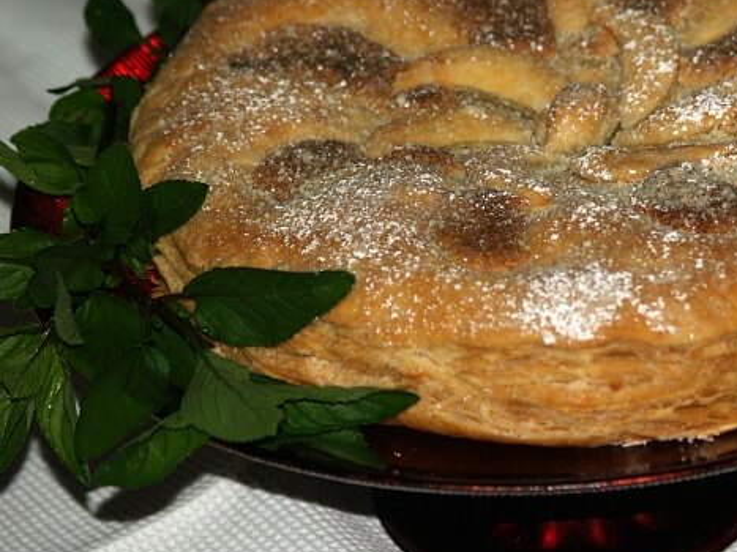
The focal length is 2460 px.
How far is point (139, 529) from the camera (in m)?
0.723
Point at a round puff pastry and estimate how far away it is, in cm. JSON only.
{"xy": [573, 174], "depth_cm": 68.4}
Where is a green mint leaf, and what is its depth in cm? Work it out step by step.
Position in the image: (262, 302)
Edges: (194, 311), (349, 290)
Apparent size = √((349 - 194)² + (311 - 290)²) = 156 px
Actual size ≈ 4.0 cm
Depth = focal length · actual size / apparent size = 2460 · 4.0 / 156 = 63.1 cm
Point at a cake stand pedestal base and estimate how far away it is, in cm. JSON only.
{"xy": [575, 533], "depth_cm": 70.9}
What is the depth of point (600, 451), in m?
0.643
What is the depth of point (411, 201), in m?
0.671
